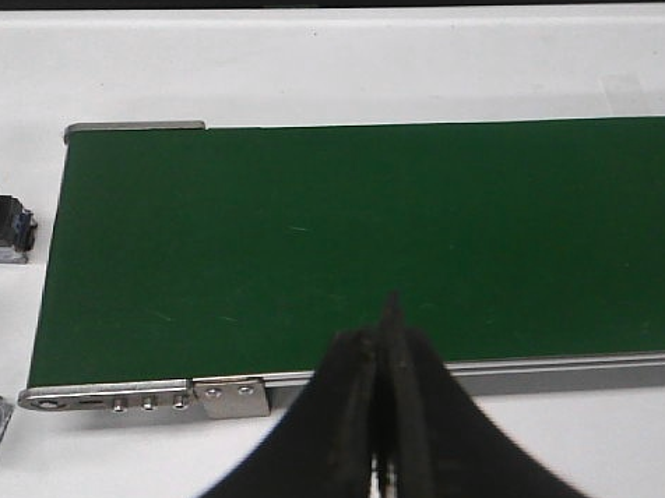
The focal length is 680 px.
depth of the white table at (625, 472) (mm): 386
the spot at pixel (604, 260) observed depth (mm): 369
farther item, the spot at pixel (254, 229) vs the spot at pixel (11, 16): spot at pixel (11, 16)
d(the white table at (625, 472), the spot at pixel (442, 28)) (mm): 344
